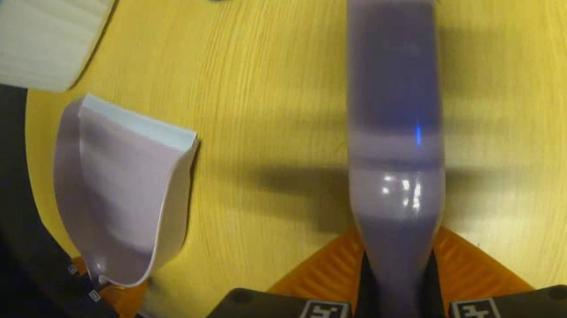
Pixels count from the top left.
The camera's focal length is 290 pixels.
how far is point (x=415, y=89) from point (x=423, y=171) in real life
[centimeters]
3.1 centimeters
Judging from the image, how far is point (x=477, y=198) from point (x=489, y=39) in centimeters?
10.3 centimeters
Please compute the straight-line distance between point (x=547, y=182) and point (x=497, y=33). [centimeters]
10.4 centimeters
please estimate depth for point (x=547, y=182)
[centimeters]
10.4 centimeters
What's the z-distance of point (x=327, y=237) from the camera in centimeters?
16.6 centimeters
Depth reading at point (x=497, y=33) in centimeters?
10.7 centimeters
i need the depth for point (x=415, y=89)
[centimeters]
7.8 centimeters
